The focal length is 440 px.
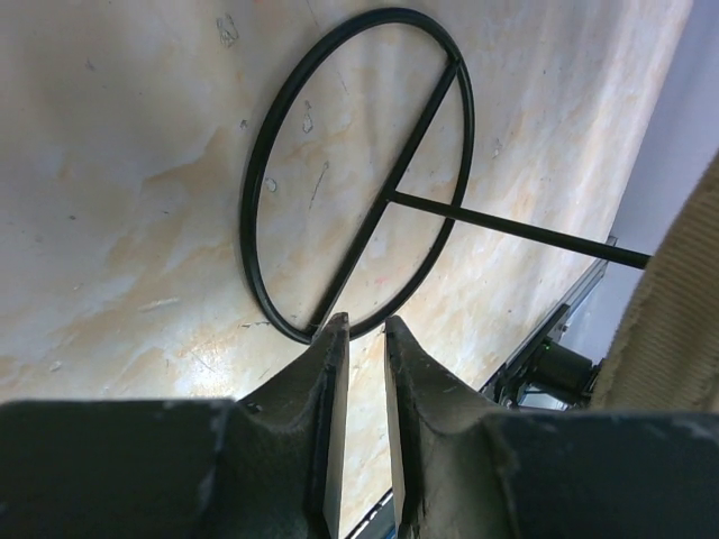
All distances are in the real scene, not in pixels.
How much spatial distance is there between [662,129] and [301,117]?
2.213 ft

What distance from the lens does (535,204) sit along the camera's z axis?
14.04 inches

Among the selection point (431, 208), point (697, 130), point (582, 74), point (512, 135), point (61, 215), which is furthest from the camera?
point (697, 130)

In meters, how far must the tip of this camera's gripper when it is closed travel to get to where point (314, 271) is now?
0.043

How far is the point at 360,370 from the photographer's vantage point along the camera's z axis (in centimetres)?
24.4

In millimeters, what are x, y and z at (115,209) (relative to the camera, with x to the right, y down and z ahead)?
(-64, -16, 112)

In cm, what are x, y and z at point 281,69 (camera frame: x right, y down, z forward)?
(-2.5, -6.1, 13.3)

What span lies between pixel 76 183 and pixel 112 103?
21mm

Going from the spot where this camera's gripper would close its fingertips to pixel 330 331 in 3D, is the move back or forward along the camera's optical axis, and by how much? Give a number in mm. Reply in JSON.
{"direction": "back", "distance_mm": 22}

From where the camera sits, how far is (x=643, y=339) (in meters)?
0.100

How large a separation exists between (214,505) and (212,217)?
0.376ft

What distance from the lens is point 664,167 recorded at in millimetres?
645

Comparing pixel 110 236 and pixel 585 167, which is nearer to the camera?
pixel 110 236

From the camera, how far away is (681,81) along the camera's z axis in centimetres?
58.4

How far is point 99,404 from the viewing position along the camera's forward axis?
0.034 meters

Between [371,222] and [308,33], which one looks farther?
[371,222]

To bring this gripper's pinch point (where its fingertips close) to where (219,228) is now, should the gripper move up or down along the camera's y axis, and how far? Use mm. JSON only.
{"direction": "up", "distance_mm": 32}

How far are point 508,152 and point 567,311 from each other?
0.412 metres

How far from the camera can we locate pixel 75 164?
4.00 inches

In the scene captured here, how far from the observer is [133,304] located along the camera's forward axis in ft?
0.413

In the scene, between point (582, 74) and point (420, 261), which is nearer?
point (420, 261)

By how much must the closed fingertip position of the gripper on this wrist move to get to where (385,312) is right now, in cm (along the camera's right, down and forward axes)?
(1.0, 0.4, 8.6)

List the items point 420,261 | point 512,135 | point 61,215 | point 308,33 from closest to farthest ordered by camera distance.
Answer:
point 61,215
point 308,33
point 420,261
point 512,135

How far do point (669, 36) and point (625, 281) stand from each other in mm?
415

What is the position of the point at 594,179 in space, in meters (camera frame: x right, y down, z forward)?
(0.249, -0.099, 0.472)

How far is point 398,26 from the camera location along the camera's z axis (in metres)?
0.162
